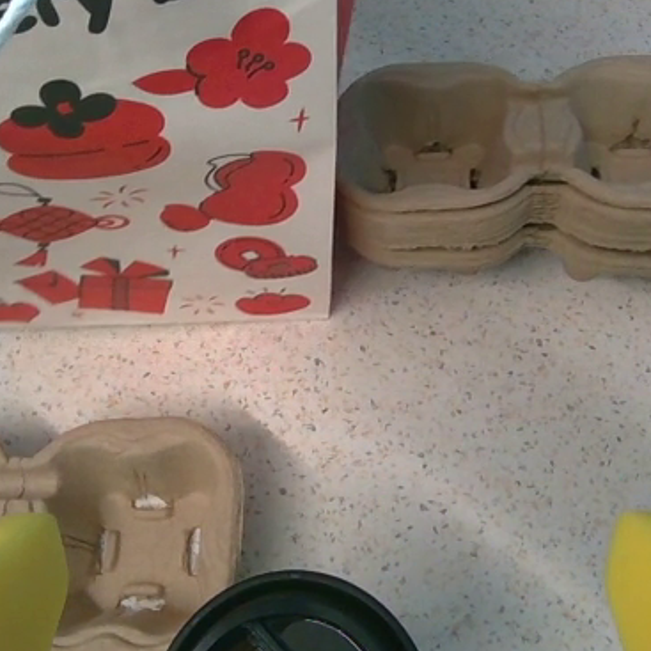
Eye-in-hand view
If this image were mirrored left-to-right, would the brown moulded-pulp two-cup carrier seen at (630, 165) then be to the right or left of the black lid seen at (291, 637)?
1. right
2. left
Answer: 2.
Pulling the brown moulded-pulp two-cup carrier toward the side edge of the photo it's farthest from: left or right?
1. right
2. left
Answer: 2.
